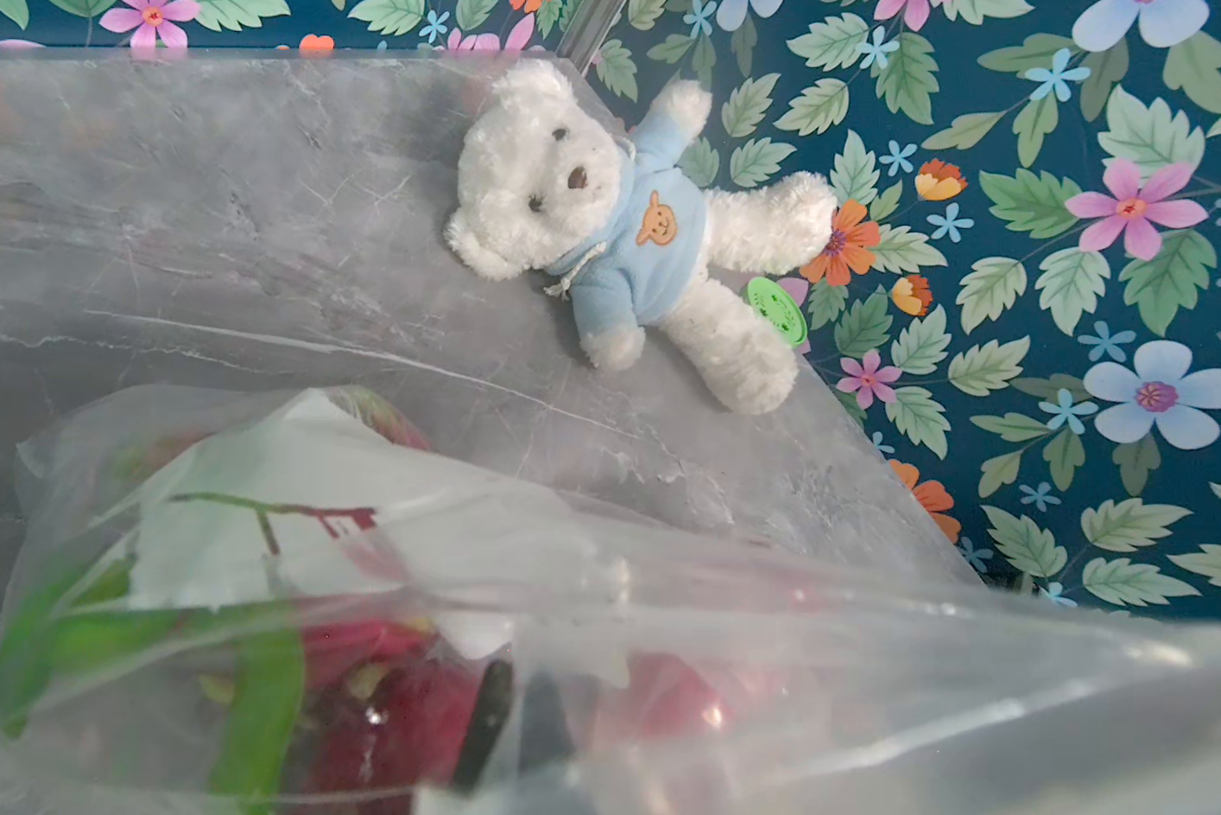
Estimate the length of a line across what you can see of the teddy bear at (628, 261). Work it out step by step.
Actual span ≈ 22.2 cm
Endpoints: (597, 368), (683, 80)
Apparent span = √((683 - 597)² + (368 - 80)²) = 301 px
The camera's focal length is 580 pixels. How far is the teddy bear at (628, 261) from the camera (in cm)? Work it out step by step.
Depth = focal length · actual span / apparent span = 580 · 22.2 / 301 = 42.8 cm
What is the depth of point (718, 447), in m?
0.47
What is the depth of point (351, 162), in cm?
43.4
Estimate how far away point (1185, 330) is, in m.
0.46
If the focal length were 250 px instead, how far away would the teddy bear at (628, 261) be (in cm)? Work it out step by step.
Depth = focal length · actual span / apparent span = 250 · 22.2 / 301 = 18.4 cm
